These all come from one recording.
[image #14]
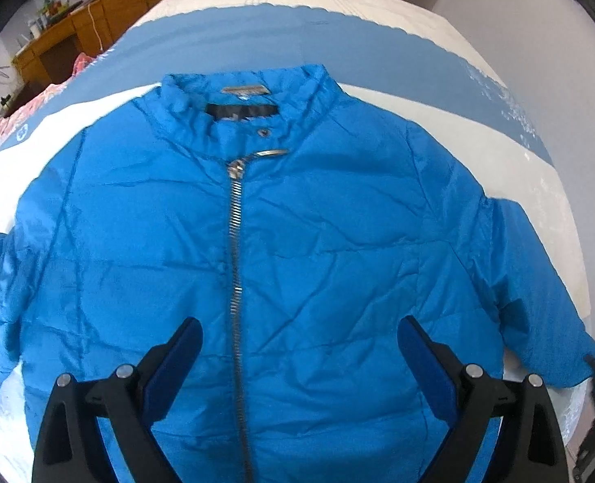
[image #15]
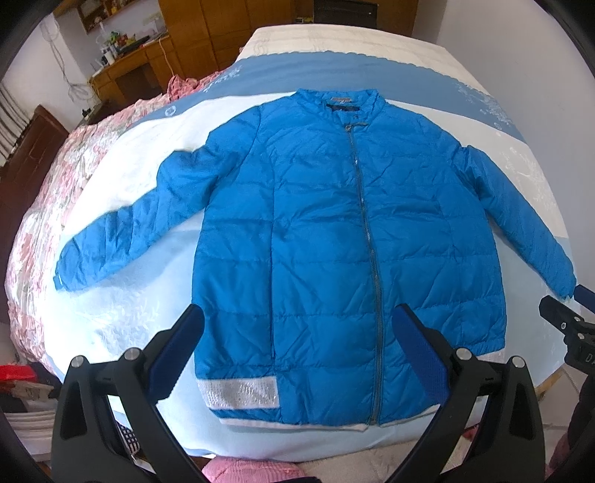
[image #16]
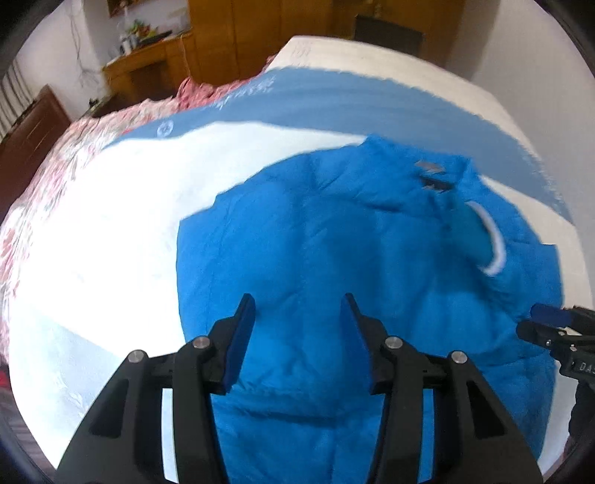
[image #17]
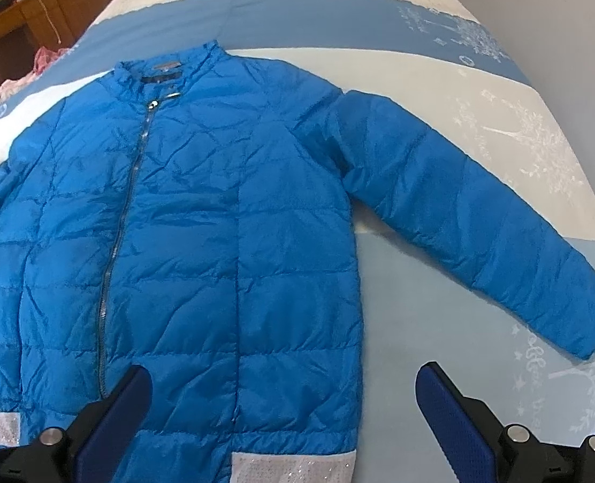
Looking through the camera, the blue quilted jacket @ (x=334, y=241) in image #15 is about 29.1 cm away.
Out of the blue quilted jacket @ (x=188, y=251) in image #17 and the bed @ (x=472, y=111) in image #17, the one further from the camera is the bed.
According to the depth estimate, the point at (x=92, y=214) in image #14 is 15.5 cm from the camera.
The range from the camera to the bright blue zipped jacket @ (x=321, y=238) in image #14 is 17.6 cm.
